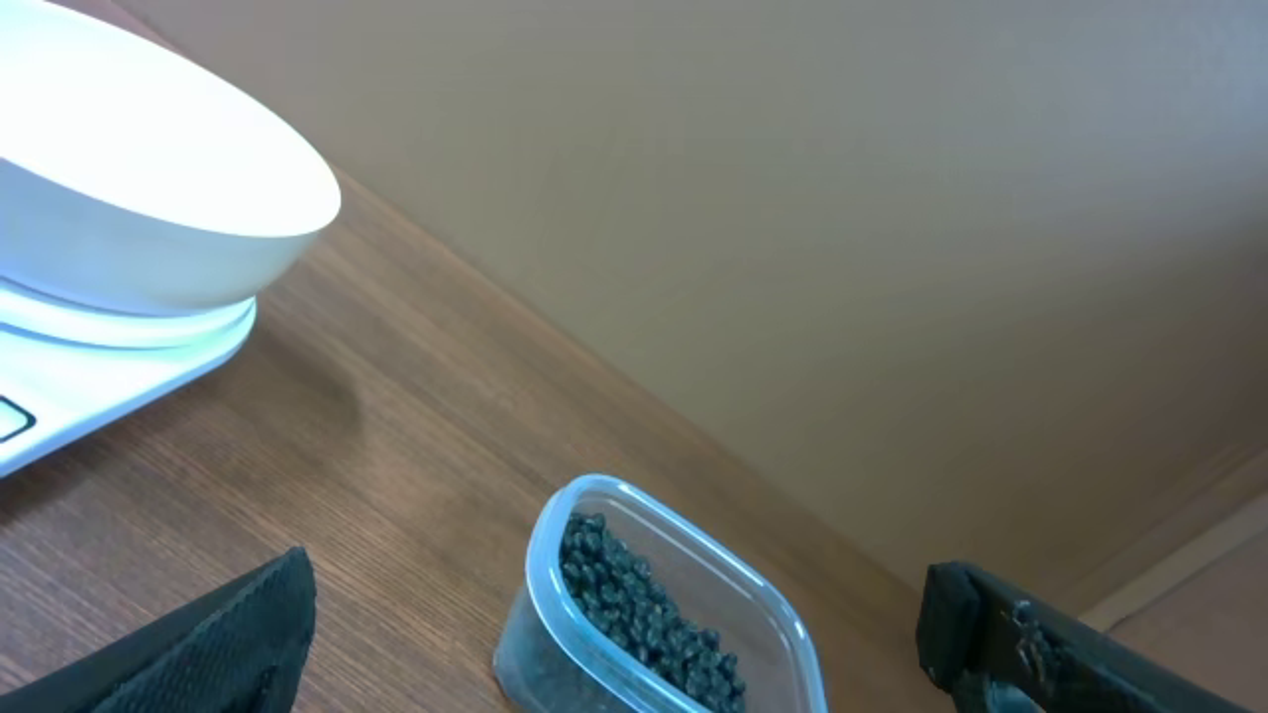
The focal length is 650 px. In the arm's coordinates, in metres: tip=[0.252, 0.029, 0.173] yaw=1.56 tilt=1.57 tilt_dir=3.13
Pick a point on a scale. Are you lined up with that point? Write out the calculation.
Scale: at (169, 191)
Where the gripper would land if it went straight down: below the picture
Error right in the picture ≈ -0.202 m
Error up in the picture ≈ 0.270 m
Picture right, in the arm's axes = (cos(yaw), sin(yaw)) = (cos(1.56), sin(1.56)) = (0.011, 1.000)
Picture up, in the arm's axes = (-sin(yaw), cos(yaw)) = (-1.000, 0.011)
Move = error right * picture right + error up * picture up = -0.202 * (0.011, 1.000) + 0.270 * (-1.000, 0.011) = (-0.272, -0.199) m
Goal = tip + move = (0.252, 0.029) + (-0.272, -0.199) = (-0.020, -0.170) m
Length of the move = sqrt((-0.272)^2 + (-0.199)^2) = 0.337 m
Lined up (within 0.02 m)? 0.337 >= 0.02, so no
